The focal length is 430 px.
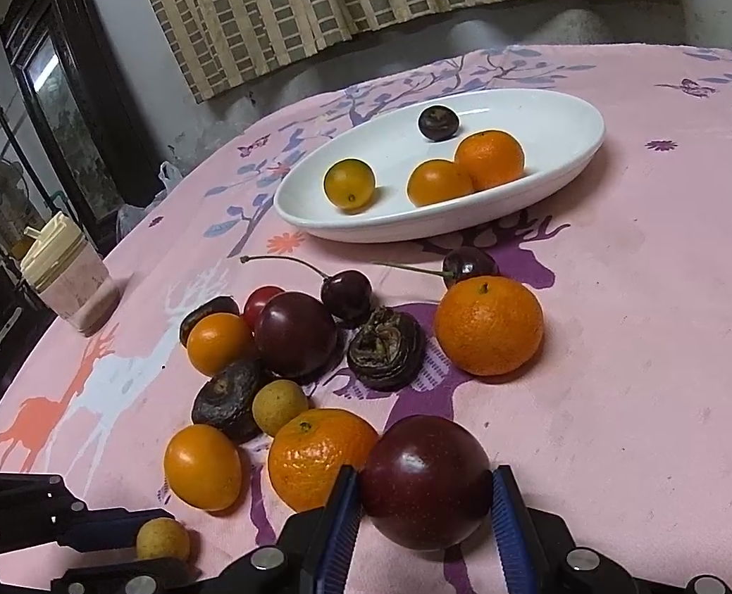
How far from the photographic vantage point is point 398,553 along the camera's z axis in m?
0.126

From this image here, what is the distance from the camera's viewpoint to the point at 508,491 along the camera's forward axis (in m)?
0.097

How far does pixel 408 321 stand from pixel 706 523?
144mm

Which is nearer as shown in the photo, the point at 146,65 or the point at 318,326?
the point at 318,326

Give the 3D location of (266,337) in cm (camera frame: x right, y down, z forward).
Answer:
(-4.8, 1.8, 20.3)

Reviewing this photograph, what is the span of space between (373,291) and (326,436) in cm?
11.6

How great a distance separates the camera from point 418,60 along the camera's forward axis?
1.056m

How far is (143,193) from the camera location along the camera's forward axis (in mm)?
1536

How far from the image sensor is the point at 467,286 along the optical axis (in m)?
0.169

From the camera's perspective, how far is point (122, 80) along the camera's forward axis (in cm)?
138.4

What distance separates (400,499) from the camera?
0.102 m

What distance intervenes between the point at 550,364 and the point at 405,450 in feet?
0.275

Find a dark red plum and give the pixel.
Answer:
(425,484)

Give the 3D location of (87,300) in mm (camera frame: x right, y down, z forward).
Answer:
(-294, -9, 391)

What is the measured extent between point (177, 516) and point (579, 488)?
177mm

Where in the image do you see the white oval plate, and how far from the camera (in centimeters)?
[573, 160], 21.6 centimeters

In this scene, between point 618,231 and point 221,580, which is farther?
point 618,231

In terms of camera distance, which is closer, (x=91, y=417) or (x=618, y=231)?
(x=618, y=231)

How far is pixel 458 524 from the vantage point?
0.332ft
